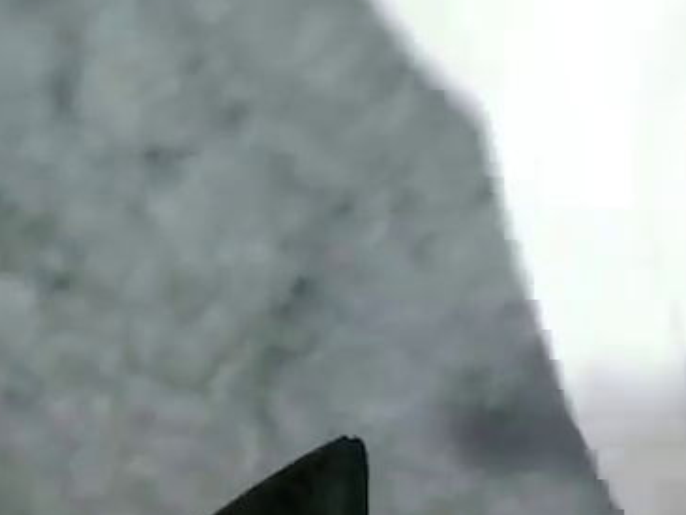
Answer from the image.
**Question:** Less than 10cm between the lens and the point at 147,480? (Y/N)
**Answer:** N

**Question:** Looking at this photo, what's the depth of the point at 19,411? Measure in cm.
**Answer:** Looks like 16.8cm.

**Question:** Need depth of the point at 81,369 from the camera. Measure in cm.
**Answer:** Approximately 15.6cm.

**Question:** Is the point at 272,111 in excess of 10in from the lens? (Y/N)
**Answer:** N

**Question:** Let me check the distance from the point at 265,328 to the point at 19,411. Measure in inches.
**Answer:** Roughly 2.4in.

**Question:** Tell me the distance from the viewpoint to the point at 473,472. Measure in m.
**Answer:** I'd estimate 0.135m.

